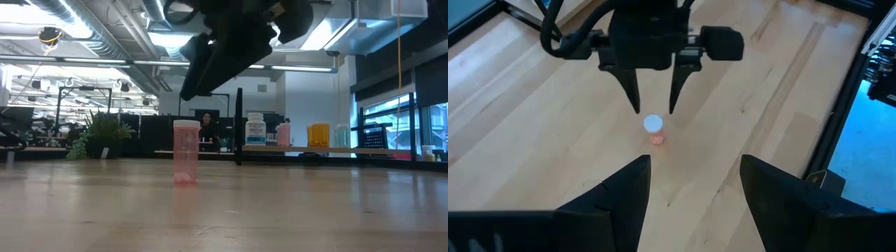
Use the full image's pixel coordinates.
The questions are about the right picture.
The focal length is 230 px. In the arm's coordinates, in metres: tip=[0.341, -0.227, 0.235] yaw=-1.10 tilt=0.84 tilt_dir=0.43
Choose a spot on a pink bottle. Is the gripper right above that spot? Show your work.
Pink bottle: pixel (654, 131)
Where the gripper would land: (673, 221)
Gap right in the picture ≈ -0.030 m
Gap up in the picture ≈ 0.112 m
Picture right, in the arm's axes = (cos(yaw), sin(yaw)) = (cos(-1.10), sin(-1.10)) = (0.454, -0.891)
Picture up, in the arm's axes = (-sin(yaw), cos(yaw)) = (0.891, 0.454)
Move = gap right · picture right + gap up · picture up = -0.030 · (0.454, -0.891) + 0.112 · (0.891, 0.454) = (0.086, 0.078) m
Goal = tip + move = (0.341, -0.227) + (0.086, 0.078) = (0.427, -0.149) m
Distance to move = √(0.086² + 0.078²) = 0.116 m
Lined up (within 0.02 m)? 0.116 ≥ 0.02, so no
